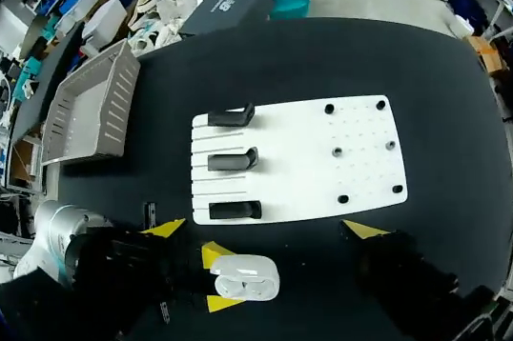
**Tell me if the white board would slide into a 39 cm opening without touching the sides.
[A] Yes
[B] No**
[A] Yes

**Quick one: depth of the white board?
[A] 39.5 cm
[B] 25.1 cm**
[B] 25.1 cm

